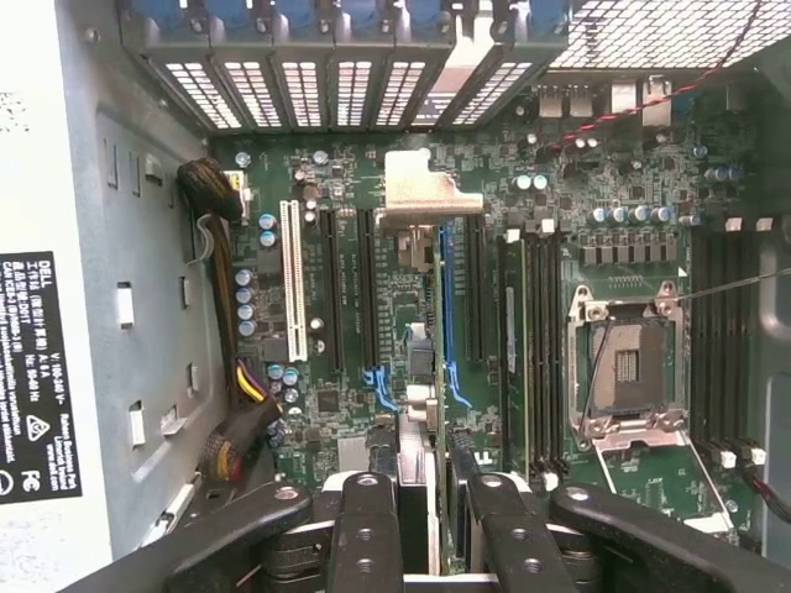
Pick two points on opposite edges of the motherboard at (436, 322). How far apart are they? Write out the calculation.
Actual size ≈ 30.8 cm
Edges: (239, 327), (749, 316)
Size in the image = √((749 - 239)² + (327 - 316)²) = 510 px
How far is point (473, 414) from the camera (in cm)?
29.0
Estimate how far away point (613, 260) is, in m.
0.286
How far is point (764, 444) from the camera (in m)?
0.309
